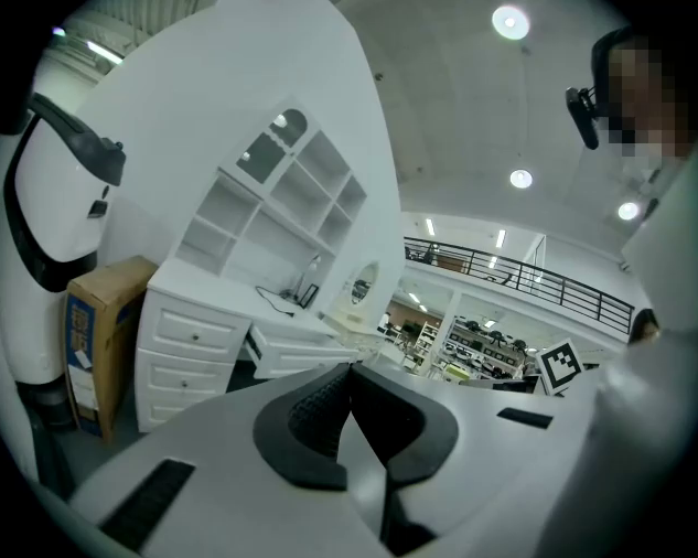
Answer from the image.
Of the desk @ (201, 317) and the surface at (353, 279), which one is farther from the camera? Reply in plain English.
=> The surface at (353, 279), by depth.
If you measured straight from the surface at (353, 279) to the desk @ (201, 317) with a ruler, what would you get? (in feet) Reply in plain English.
=> I'd say 5.2 ft.
Depth reading at the surface at (443, 253)? (in feet) Reply in plain English.
=> Around 14.7 ft.
How far from the camera would you say the surface at (194, 287) is? (in feet) Reply in plain English.
=> Roughly 1.6 ft from the viewpoint.
